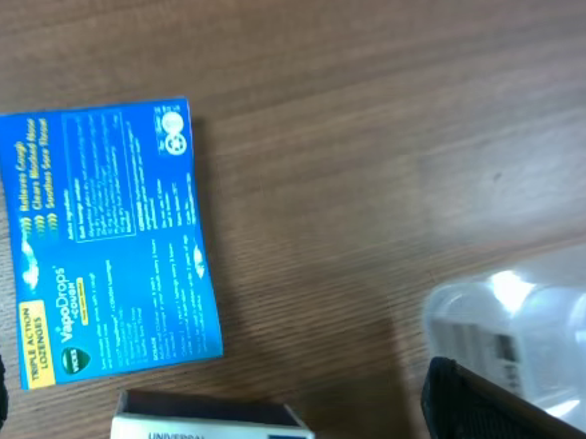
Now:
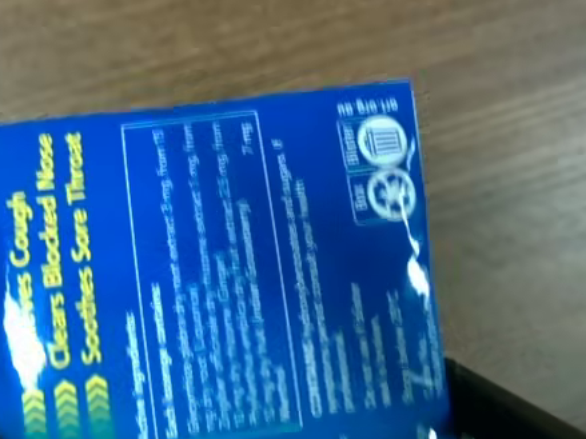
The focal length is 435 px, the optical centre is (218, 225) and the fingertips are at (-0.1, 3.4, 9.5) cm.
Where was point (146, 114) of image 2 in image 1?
[73, 111]
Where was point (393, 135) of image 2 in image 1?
[177, 120]
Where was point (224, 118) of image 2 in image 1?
[106, 113]
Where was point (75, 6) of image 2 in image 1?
[43, 58]
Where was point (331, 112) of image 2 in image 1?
[151, 111]
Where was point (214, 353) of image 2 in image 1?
[100, 205]
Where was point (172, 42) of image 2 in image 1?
[93, 77]
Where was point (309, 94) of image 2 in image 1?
[142, 103]
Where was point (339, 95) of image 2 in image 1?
[155, 104]
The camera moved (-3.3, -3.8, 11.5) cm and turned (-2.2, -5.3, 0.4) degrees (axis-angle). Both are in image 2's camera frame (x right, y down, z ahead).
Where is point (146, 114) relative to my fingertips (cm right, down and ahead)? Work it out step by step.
Match in image 1: (73, 111)
Lens distortion: small
Corrected for the turn = (73, 111) rotated by (2.2, 5.3, -0.4) degrees = (114, 97)
Disparity in x = 114 − 146 = -32 px
Pixels from centre = 114 − 218 = -104 px
Depth = (focal length × move right − pixels from centre × move ahead) / disparity = (435 × (-3.3) − (-104) × 11.5) / (-32) = (-1435.5 − (-1196)) / (-32) = -239.5 / (-32) = 7.5 cm
Right of the camera = (x − centre x) × depth / focal length = (146 − 218) × 7.5 / 435 = -1.2 cm
Down from the camera = (y − centre y) × depth / focal length = (114 − 225) × 7.5 / 435 = -1.9 cm
From the fingertips = (right, down, depth) − fingertips = (-1.2, -1.9, 7.5) − (-0.1, 3.4, 9.5) = (-1.1, -5.3, -2.0) cm
Is that point where the fingertips would close? no
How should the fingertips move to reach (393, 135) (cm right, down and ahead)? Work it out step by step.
Match in image 1: (177, 120)
Lens distortion: small
Corrected for the turn = (177, 120) rotated by (2.2, 5.3, -0.4) degrees = (216, 103)
Disparity in x = 216 − 393 = -177 px
Pixels from centre = 216 − 218 = -2 px
Depth = (focal length × move right − pixels from centre × move ahead) / disparity = (435 × (-3.3) − (-2) × 11.5) / (-177) = (-1435.5 − (-23)) / (-177) = -1412.5 / (-177) = 8.0 cm
Right of the camera = (x − centre x) × depth / focal length = (393 − 218) × 8.0 / 435 = 3.2 cm
Down from the camera = (y − centre y) × depth / focal length = (135 − 225) × 8.0 / 435 = -1.7 cm
From the fingertips = (right, down, depth) − fingertips = (3.2, -1.7, 8.0) − (-0.1, 3.4, 9.5) = (3.3, -5.1, -1.5) cm
Is that point where the fingertips would close? no
